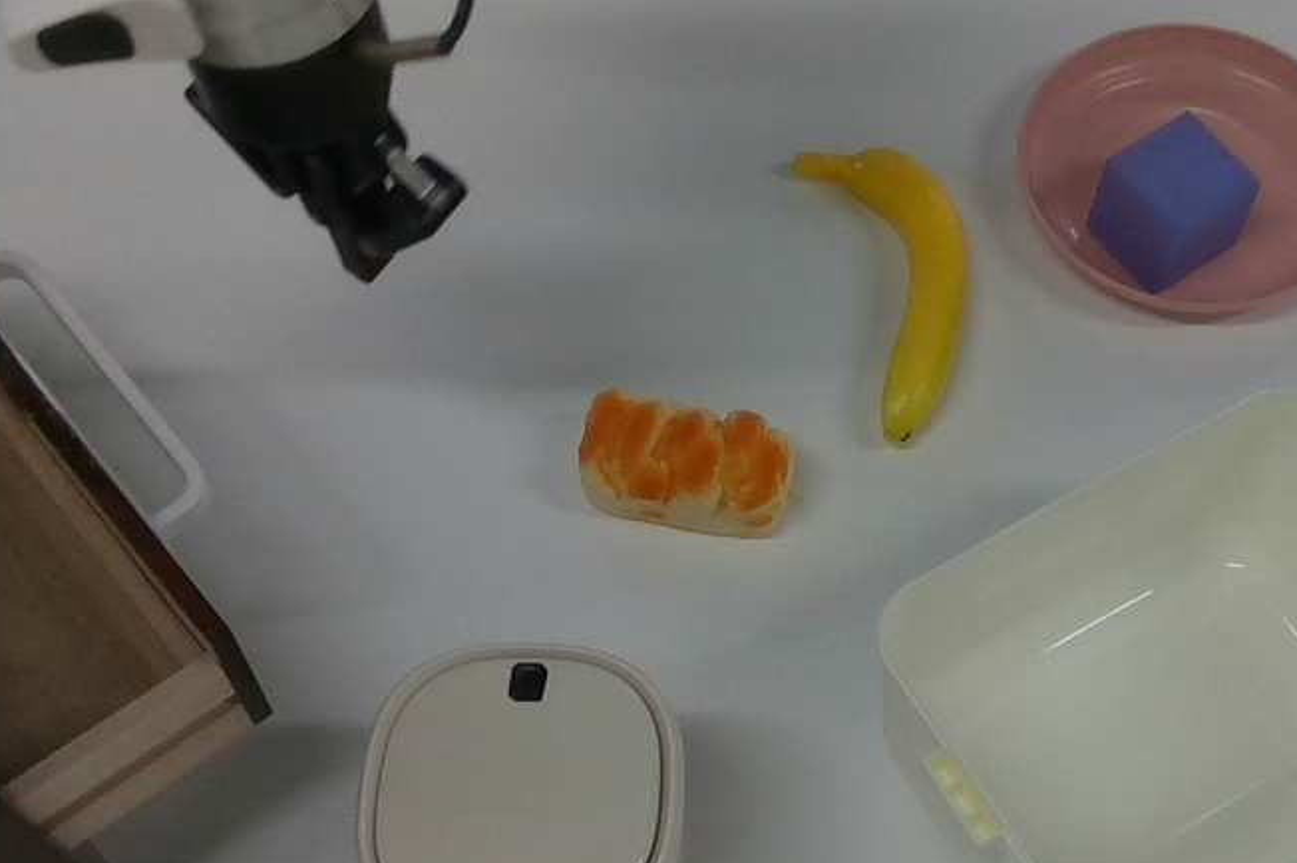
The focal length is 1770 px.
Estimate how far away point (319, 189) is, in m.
0.721
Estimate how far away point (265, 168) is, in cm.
74.9
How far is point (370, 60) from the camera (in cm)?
65.7
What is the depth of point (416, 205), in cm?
70.4
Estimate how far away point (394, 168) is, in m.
0.698
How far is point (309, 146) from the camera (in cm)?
66.7
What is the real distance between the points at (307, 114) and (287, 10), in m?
0.060
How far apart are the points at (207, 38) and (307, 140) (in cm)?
6.7
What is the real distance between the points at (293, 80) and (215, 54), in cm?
3.2
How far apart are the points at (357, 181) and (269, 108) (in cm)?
6.8
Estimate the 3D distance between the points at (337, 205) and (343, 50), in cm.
9.2
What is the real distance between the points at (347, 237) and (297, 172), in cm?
4.0
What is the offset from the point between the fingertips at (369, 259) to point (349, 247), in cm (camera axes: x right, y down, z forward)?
-0.2, 0.0, -2.8
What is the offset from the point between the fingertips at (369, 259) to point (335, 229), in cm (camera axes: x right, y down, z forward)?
-0.6, -0.7, -3.5
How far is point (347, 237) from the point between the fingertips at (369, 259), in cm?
4.3
